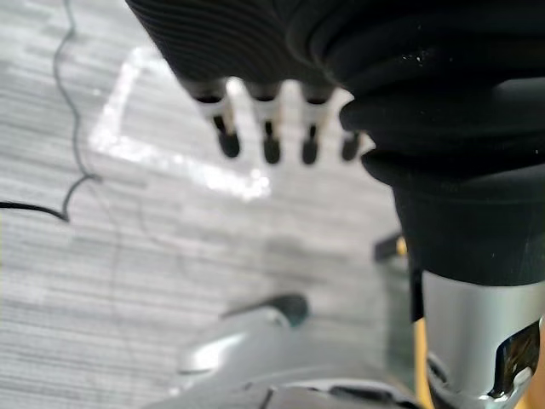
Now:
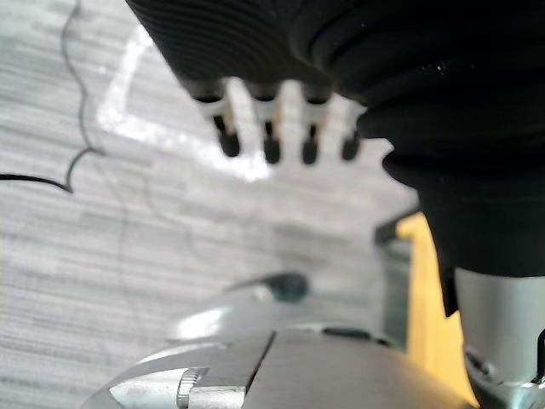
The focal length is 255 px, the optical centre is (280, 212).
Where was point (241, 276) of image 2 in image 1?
[240, 299]
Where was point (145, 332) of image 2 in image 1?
[138, 364]
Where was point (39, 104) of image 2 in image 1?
[30, 127]
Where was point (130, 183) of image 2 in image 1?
[124, 205]
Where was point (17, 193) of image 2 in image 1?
[4, 219]
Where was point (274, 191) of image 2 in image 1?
[271, 210]
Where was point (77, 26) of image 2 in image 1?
[70, 49]
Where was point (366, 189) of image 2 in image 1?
[363, 206]
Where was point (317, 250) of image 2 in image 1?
[316, 269]
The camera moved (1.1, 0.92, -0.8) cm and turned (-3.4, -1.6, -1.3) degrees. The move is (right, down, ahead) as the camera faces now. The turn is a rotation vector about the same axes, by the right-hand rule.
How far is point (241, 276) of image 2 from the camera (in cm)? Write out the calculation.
In image 1: (240, 299)
Lens distortion: small
Corrected for the turn = (240, 299) rotated by (3.4, 1.6, 1.3) degrees = (246, 281)
Parallax in x = 246 - 241 = 5 px, too small to triangulate
Depth by eye ≈ 52.2 cm
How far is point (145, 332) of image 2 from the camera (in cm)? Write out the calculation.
In image 1: (138, 364)
Lens distortion: small
Corrected for the turn = (138, 364) rotated by (3.4, 1.6, 1.3) degrees = (148, 339)
Parallax in y = 339 - 332 = 7 px, too small to triangulate
Depth by eye ≈ 46.7 cm
